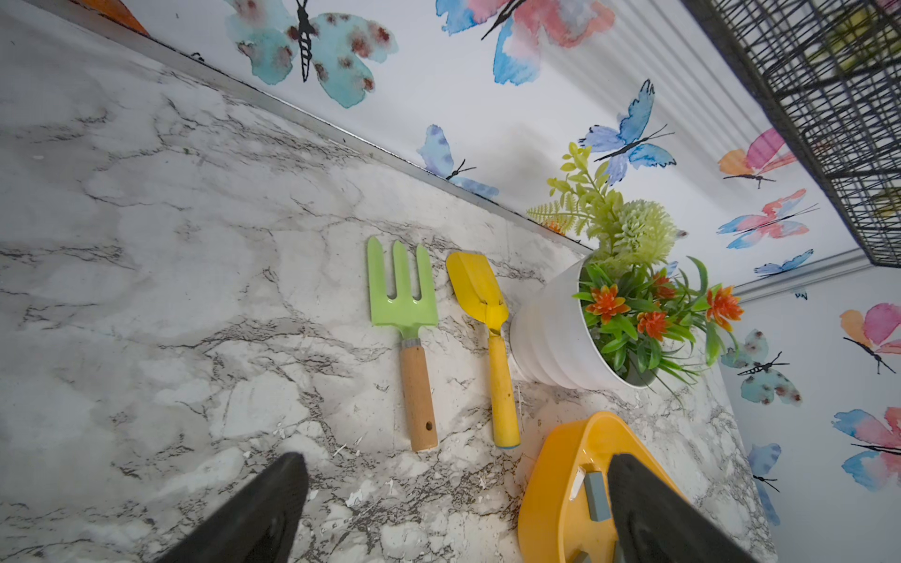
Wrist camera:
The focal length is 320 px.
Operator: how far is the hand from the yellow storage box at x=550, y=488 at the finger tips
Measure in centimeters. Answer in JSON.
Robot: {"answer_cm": 24.3}
